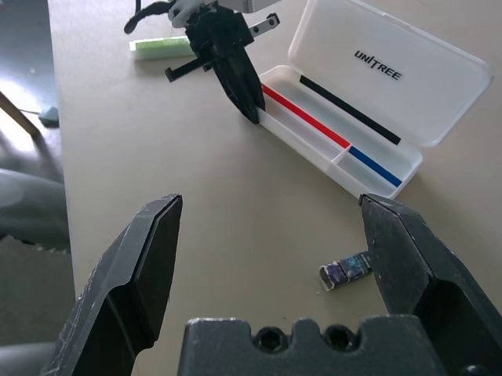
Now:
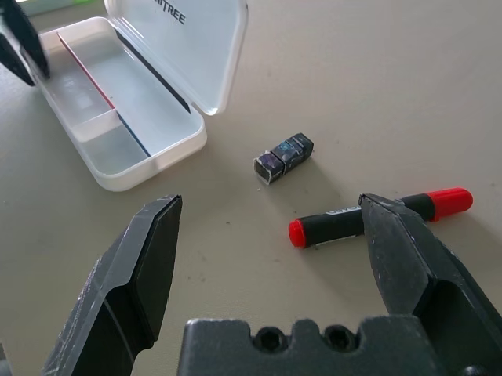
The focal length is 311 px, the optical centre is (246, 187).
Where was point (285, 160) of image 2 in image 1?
[349, 274]
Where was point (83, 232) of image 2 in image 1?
hidden
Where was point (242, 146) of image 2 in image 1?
[312, 241]
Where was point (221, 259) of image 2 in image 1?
hidden
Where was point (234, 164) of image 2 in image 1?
[301, 259]
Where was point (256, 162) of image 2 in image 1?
[322, 267]
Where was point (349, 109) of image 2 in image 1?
hidden
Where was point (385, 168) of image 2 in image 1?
hidden
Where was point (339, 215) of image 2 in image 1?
hidden
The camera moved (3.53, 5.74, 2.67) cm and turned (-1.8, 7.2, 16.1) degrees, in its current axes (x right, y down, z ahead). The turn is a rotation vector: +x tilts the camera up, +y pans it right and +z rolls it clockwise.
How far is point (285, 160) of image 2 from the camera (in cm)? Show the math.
Match in image 1: (349, 274)
Lens distortion: small
Corrected for the turn = (349, 274) rotated by (1.8, -7.2, -16.1) degrees = (325, 236)
Parallax in y = 236 - 160 = 76 px
Pixels from centre = 236 - 187 = 49 px
Depth = (focal length * move down - pixels from centre * move ahead) / parallax = (311 * 5.74 - 49 * 2.67) / 76 = (1785.14 - 130.83) / 76 = 1654.31 / 76 = 21.8 cm
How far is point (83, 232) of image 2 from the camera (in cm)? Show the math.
Match in image 1: hidden, so can't triangulate
Estimated depth ~ 19.9 cm
